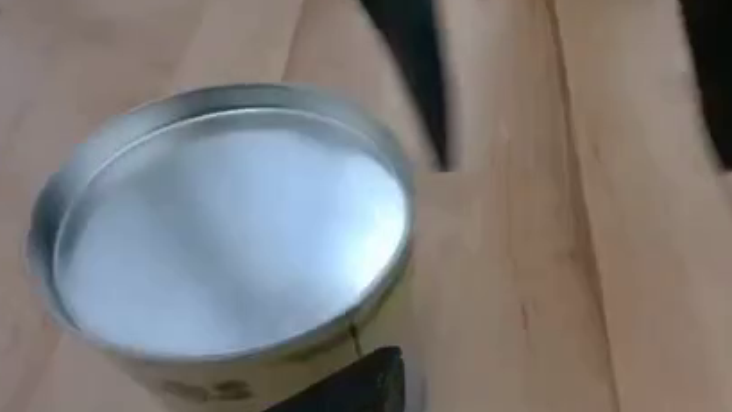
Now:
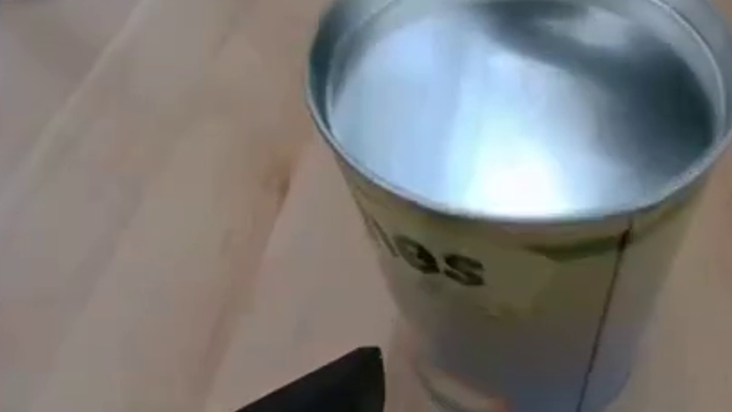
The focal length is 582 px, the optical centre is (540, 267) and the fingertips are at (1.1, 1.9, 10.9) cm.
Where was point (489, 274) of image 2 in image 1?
[253, 387]
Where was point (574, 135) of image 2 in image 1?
[290, 257]
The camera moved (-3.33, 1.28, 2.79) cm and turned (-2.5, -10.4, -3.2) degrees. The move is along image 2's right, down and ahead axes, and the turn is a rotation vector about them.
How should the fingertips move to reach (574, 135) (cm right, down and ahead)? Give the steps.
In image 1: (290, 257)
Lens distortion: small
Corrected for the turn = (290, 257) rotated by (2.5, 10.4, 3.2) degrees = (408, 222)
Disparity in x = 408 - 574 = -166 px
Pixels from centre = 408 - 540 = -132 px
Depth = (focal length * move right - pixels from centre * move ahead) / disparity = (582 * (-3.33) - (-132) * 2.79) / (-166) = (-1938.06 - (-368.28)) / (-166) = -1569.78 / (-166) = 9.5 cm
Right of the camera = (x - centre x) * depth / focal length = (574 - 540) * 9.5 / 582 = 0.6 cm
Down from the camera = (y - centre y) * depth / focal length = (135 - 267) * 9.5 / 582 = -2.2 cm
From the fingertips = (right, down, depth) - fingertips = (0.6, -2.2, 9.5) - (1.1, 1.9, 10.9) = (-0.5, -4.1, -1.4) cm
If I closed now, would that point be between the fingertips? no
